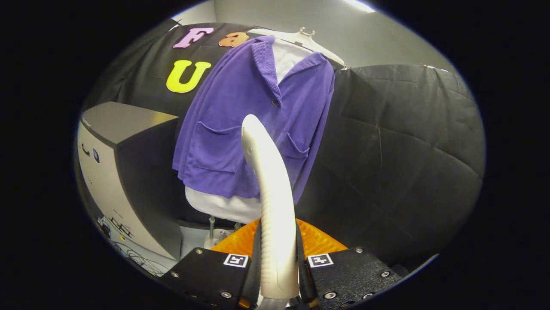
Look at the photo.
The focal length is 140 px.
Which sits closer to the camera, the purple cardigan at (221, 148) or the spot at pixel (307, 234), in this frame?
the spot at pixel (307, 234)

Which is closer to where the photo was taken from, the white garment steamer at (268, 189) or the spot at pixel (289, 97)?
the white garment steamer at (268, 189)

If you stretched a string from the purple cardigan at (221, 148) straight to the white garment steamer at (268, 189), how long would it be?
151 mm

